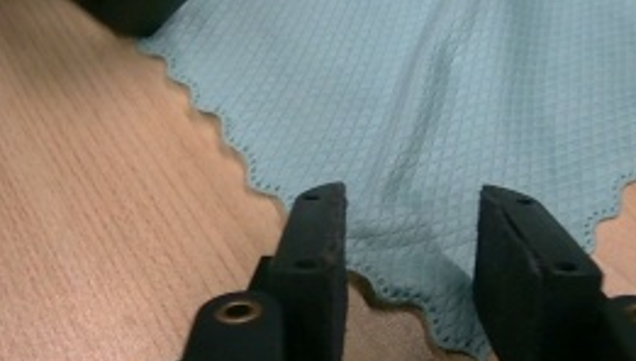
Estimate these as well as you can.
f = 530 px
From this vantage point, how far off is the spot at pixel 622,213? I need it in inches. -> 4.6 in.
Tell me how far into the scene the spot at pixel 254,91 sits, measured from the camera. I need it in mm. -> 144 mm.
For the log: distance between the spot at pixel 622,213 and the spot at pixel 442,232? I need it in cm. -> 4.3 cm.
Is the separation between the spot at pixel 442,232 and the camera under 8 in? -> Yep.
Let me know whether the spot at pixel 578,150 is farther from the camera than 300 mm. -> Nope.
